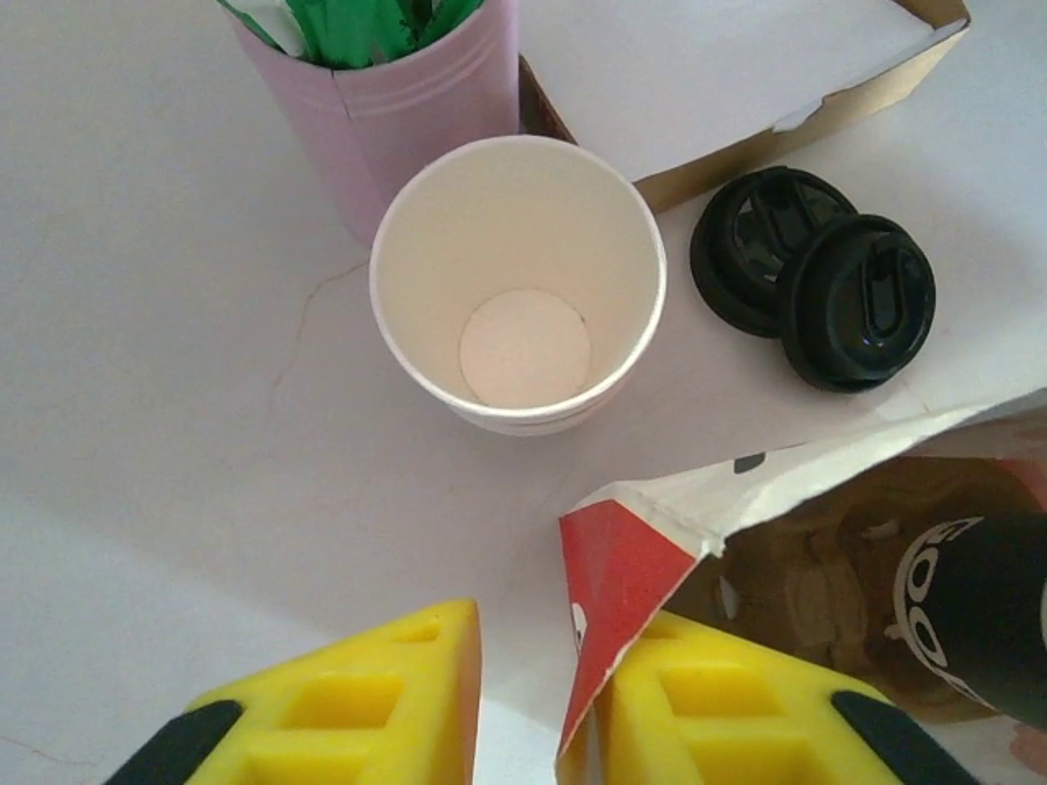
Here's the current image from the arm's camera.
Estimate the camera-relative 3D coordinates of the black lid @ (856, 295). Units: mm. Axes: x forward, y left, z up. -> [300, -156, 45]
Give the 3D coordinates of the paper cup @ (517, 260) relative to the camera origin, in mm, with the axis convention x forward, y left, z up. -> [265, 3, 54]
